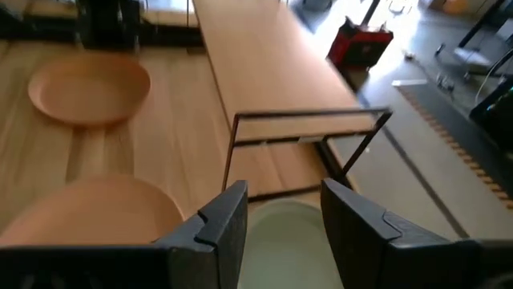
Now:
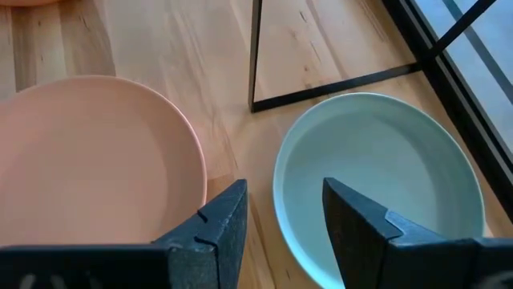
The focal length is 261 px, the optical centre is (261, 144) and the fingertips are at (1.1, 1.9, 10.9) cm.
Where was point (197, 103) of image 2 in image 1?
[185, 197]
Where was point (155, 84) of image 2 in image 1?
[159, 183]
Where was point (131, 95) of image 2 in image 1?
[143, 190]
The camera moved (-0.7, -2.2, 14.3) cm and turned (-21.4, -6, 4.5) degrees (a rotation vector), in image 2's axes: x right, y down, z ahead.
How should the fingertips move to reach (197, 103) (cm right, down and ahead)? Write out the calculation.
In image 1: (185, 197)
Lens distortion: small
Without the rotation = (185, 197) rotated by (21.4, 6, -4.5) degrees = (215, 103)
Parallax in x = 215 - 197 = 18 px
Pixels from centre = 215 - 261 = -46 px
Depth = (focal length × move right - pixels from centre × move ahead) / parallax = (261 × (-0.7) - (-46) × 14.3) / 18 = (-182.7 - (-657.8)) / 18 = 475.1 / 18 = 26.4 cm
Right of the camera = (x - centre x) × depth / focal length = (197 - 261) × 26.4 / 261 = -6.5 cm
Down from the camera = (y - centre y) × depth / focal length = (103 - 144) × 26.4 / 261 = -4.1 cm
Offset = (right, down, depth) - fingertips = (-6.5, -4.1, 26.4) - (1.1, 1.9, 10.9) = (-7.6, -6.0, 15.5) cm
Would the fingertips close on that exact spot? no
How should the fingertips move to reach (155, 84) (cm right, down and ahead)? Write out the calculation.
In image 1: (159, 183)
Lens distortion: small
Without the rotation = (159, 183) rotated by (21.4, 6, -4.5) degrees = (188, 91)
Parallax in x = 188 - 155 = 33 px
Pixels from centre = 188 - 261 = -73 px
Depth = (focal length × move right - pixels from centre × move ahead) / parallax = (261 × (-0.7) - (-73) × 14.3) / 33 = (-182.7 - (-1043.9)) / 33 = 861.2 / 33 = 26.1 cm
Right of the camera = (x - centre x) × depth / focal length = (155 - 261) × 26.1 / 261 = -10.6 cm
Down from the camera = (y - centre y) × depth / focal length = (84 - 144) × 26.1 / 261 = -6.0 cm
Offset = (right, down, depth) - fingertips = (-10.6, -6.0, 26.1) - (1.1, 1.9, 10.9) = (-11.7, -7.9, 15.2) cm
Would the fingertips close on that exact spot? no
